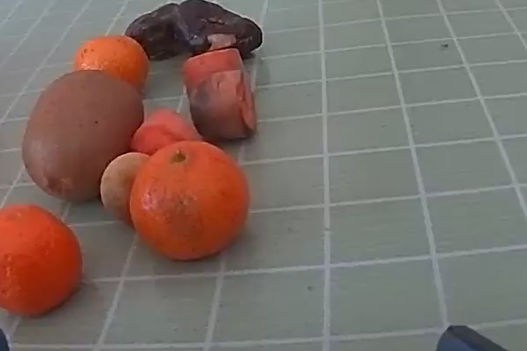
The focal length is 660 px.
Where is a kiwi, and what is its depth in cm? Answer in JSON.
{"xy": [85, 119], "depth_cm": 26.1}
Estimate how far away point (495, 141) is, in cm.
25.5
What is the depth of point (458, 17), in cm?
35.5
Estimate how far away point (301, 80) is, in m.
0.328
